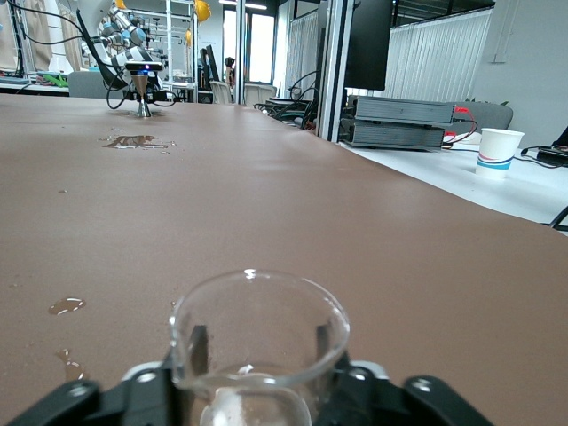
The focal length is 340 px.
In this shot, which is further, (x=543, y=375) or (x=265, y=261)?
(x=265, y=261)

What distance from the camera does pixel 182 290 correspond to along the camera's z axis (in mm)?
211

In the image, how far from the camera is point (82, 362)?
153 mm

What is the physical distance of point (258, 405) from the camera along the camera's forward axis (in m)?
0.132

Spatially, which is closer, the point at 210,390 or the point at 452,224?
the point at 210,390

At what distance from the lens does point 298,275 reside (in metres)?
0.238

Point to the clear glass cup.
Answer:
(259, 342)

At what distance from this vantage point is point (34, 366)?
0.150 meters

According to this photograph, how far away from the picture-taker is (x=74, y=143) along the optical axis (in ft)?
1.975

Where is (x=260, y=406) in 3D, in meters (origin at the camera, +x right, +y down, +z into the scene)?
(-0.010, 0.074, 0.131)

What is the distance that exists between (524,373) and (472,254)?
0.457ft

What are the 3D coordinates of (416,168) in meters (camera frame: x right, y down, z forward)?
(0.258, -0.091, 0.675)

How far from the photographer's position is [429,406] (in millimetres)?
95

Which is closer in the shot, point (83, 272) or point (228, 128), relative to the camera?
point (83, 272)

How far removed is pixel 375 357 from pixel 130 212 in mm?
255

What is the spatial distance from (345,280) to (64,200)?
11.41 inches

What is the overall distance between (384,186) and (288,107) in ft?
3.470

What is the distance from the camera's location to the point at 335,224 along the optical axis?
13.13 inches
